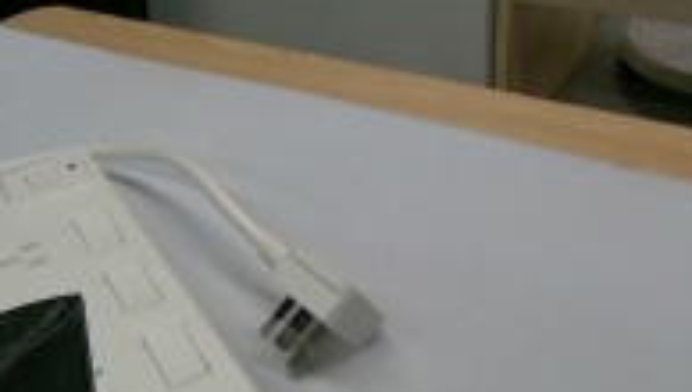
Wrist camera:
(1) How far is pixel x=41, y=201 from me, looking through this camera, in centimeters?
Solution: Somewhere near 34.3 centimeters.
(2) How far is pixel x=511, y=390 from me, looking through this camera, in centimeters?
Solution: Somewhere near 26.1 centimeters.
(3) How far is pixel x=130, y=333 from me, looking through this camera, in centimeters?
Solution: Somewhere near 26.3 centimeters.
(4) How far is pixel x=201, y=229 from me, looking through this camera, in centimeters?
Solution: Somewhere near 36.2 centimeters.
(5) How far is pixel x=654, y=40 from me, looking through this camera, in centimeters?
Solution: Somewhere near 183.7 centimeters.
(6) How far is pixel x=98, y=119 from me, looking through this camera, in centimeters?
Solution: Somewhere near 46.9 centimeters.
